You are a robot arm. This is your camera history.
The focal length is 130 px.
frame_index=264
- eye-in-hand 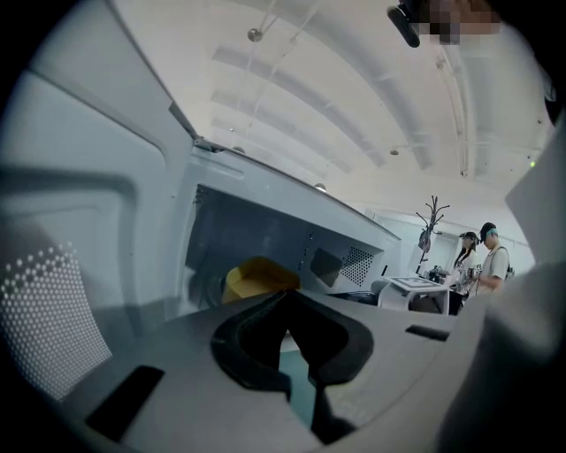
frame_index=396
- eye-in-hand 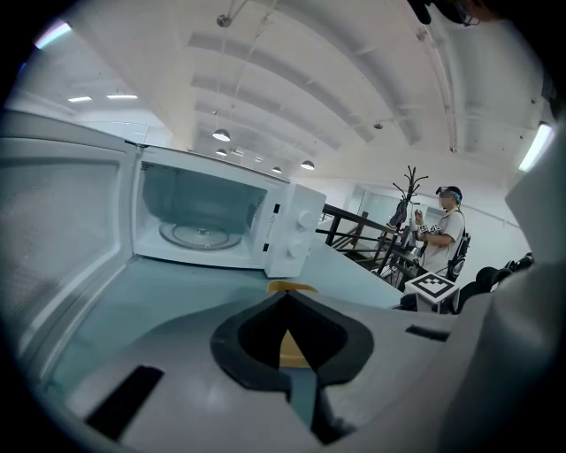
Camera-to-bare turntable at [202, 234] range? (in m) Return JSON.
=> {"value_m": 0.37}
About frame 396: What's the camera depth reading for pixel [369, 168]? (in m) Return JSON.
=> {"value_m": 3.89}
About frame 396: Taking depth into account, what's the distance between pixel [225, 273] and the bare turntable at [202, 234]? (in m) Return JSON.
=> {"value_m": 0.15}
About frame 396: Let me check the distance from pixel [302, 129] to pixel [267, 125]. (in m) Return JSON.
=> {"value_m": 1.30}
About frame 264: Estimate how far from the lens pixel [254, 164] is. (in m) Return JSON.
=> {"value_m": 0.10}
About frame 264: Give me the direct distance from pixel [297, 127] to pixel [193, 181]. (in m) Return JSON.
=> {"value_m": 4.51}
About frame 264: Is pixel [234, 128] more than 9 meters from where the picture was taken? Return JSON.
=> {"value": false}
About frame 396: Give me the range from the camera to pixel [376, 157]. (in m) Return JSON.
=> {"value_m": 3.64}
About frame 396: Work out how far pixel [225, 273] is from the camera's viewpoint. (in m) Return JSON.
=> {"value_m": 0.31}
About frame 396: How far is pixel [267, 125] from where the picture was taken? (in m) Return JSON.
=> {"value_m": 4.20}
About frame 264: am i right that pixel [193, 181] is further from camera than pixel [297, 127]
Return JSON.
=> {"value": false}
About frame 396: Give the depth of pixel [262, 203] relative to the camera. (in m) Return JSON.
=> {"value_m": 0.32}
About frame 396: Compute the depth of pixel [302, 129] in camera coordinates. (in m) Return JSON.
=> {"value_m": 4.12}
